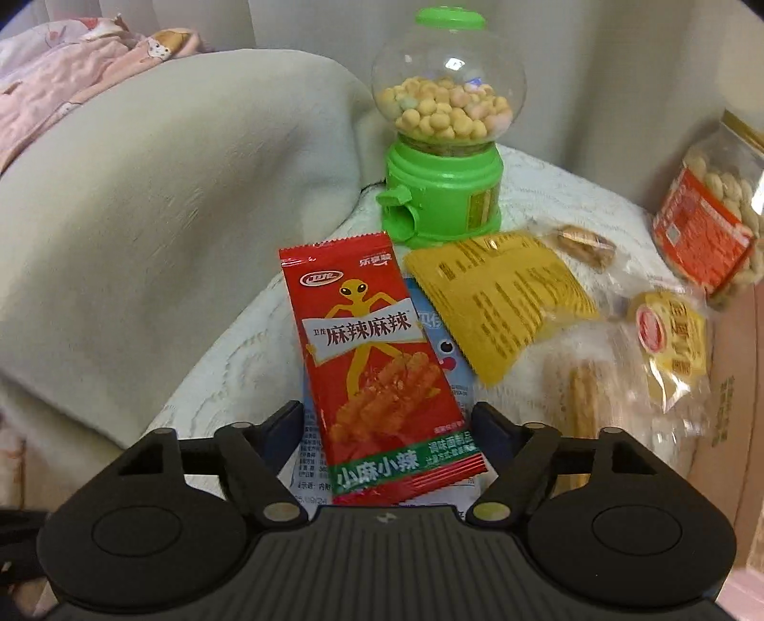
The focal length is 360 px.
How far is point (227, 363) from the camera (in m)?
0.185
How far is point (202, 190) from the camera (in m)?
0.146
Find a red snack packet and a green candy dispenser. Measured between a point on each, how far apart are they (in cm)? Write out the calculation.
Red snack packet: at (396, 438), depth ≈ 13.5 cm
Green candy dispenser: at (449, 85), depth ≈ 15.0 cm
Offset in the image plane ≈ 16.7 cm
Depth offset = 15.0 − 13.5 = 1.5 cm
Distance = √(offset in the image plane² + depth offset²) = √(16.7² + 1.5²) = 16.8 cm
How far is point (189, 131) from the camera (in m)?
0.130
